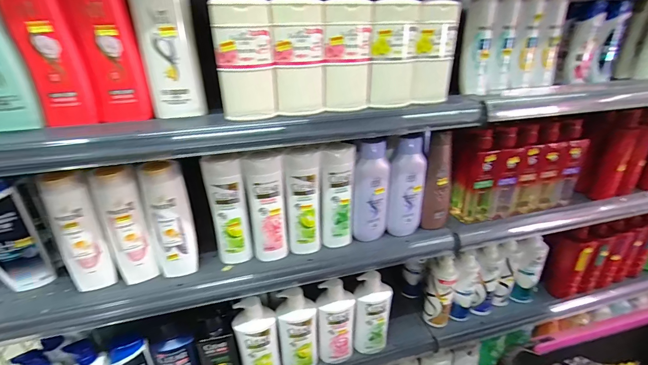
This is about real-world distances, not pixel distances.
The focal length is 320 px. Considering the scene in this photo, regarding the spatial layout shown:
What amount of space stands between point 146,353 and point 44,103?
0.499 meters

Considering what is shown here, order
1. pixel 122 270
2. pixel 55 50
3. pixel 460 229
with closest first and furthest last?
pixel 55 50
pixel 122 270
pixel 460 229

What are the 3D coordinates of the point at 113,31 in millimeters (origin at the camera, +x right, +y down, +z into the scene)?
(-279, -200, 430)

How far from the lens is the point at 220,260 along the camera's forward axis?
642mm

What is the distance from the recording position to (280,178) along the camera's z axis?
0.587 meters

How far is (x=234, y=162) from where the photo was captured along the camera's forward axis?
55.9 cm

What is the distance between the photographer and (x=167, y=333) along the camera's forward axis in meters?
0.658

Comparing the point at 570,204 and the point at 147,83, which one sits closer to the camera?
the point at 147,83

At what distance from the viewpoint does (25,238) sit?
55.1cm

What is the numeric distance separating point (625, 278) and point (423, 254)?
86.8 cm

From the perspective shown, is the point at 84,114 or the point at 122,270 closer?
the point at 84,114

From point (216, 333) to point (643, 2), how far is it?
112.9 cm

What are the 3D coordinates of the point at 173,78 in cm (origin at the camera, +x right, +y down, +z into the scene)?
(-21.9, -15.2, 47.4)

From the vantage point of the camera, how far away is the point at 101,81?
0.461 m

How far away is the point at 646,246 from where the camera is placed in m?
1.058

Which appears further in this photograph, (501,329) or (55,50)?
(501,329)

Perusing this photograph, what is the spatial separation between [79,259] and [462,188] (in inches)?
30.40

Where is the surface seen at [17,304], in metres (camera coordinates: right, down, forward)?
(-0.526, 0.210, 0.556)

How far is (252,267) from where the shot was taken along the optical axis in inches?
25.63

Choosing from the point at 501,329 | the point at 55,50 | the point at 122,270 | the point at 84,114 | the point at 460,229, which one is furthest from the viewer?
the point at 501,329

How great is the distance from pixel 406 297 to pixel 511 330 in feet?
1.146

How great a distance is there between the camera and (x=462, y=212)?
2.565 feet

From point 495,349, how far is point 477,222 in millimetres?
550
